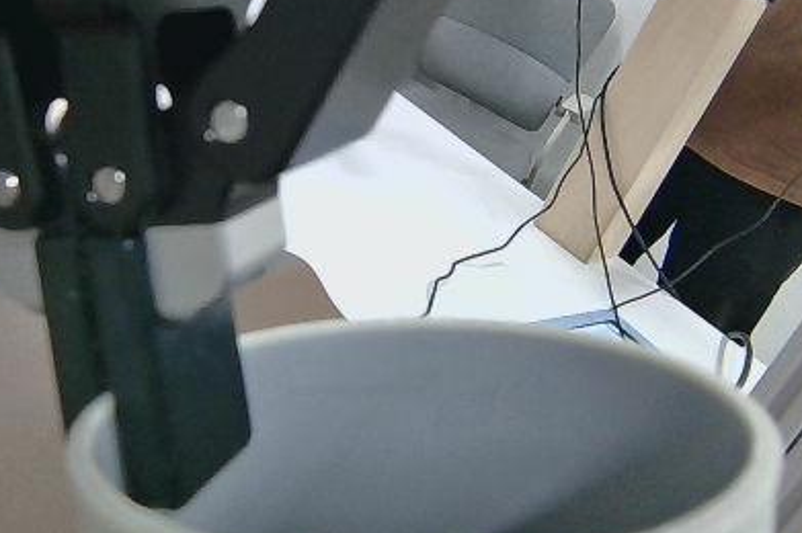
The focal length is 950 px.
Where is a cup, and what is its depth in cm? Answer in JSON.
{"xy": [435, 470], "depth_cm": 17.0}
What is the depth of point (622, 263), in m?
1.306
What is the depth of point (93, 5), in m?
0.117
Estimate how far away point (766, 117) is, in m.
1.477
